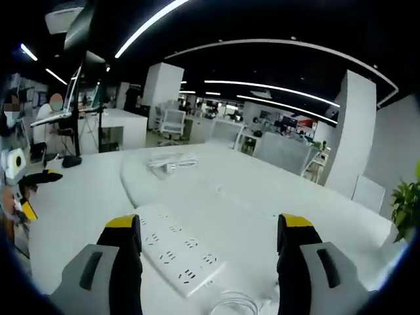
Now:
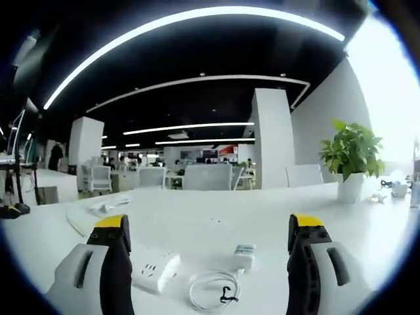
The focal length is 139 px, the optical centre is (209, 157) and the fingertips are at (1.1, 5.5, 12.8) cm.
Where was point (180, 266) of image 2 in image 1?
[220, 273]
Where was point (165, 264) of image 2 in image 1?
[207, 275]
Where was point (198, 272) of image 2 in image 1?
[233, 286]
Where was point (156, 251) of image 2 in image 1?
[203, 251]
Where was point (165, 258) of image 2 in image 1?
[209, 268]
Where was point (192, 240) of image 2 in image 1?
[245, 241]
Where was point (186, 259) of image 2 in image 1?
[230, 267]
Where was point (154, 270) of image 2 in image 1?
[192, 278]
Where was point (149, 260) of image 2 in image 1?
[192, 265]
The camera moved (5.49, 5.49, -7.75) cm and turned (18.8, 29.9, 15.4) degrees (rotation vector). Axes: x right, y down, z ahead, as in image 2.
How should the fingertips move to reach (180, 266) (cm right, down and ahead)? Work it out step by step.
In image 1: (220, 273)
Lens distortion: too large to triangulate
Depth ≈ 19.2 cm
Right of the camera ≈ -5.3 cm
Down from the camera ≈ 19.9 cm
From the fingertips = (right, down, depth) - fingertips = (-5.3, 19.9, 19.2) - (1.1, 5.5, 12.8) = (-6.4, 14.4, 6.4) cm
Would closing now pinch that exact spot? no
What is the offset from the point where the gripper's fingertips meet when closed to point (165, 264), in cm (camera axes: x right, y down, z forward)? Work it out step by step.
In image 1: (207, 275)
Lens distortion: too large to triangulate
Depth ≈ 15.7 cm
Right of the camera ≈ -6.6 cm
Down from the camera ≈ 16.3 cm
From the fingertips = (right, down, depth) - fingertips = (-6.6, 16.3, 15.7) - (1.1, 5.5, 12.8) = (-7.7, 10.8, 2.9) cm
Would closing now pinch that exact spot? no
